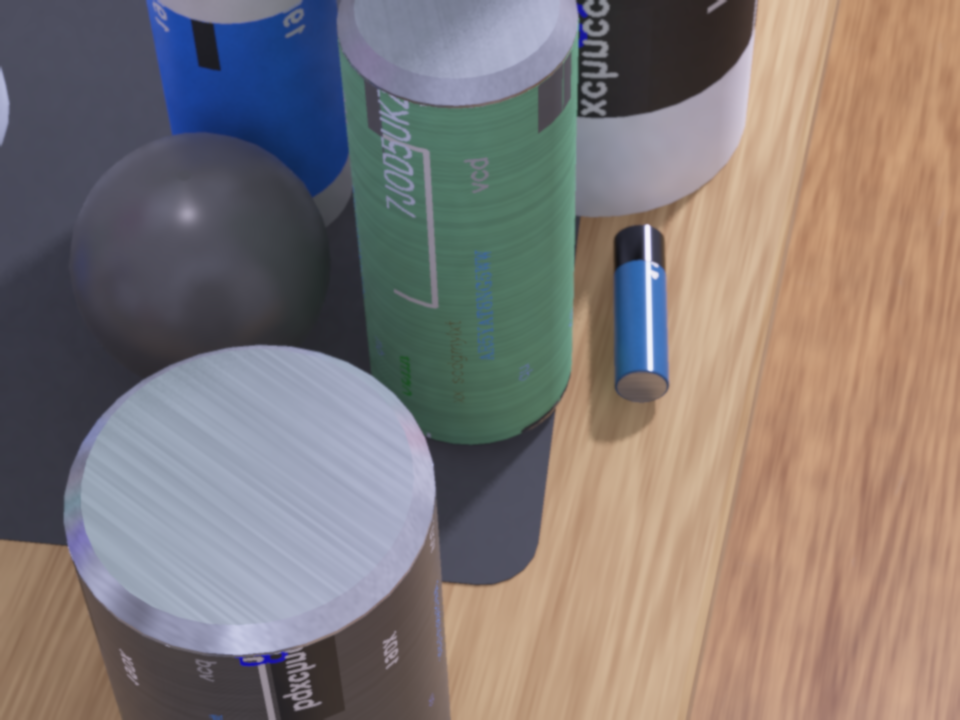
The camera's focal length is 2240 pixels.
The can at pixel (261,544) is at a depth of 43.4 cm.
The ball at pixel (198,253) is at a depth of 54.3 cm.
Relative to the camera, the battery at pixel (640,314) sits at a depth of 58.8 cm.
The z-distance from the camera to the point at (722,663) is 142.8 cm.
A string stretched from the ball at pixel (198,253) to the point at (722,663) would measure 93.9 cm.
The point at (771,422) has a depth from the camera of 154.1 cm.
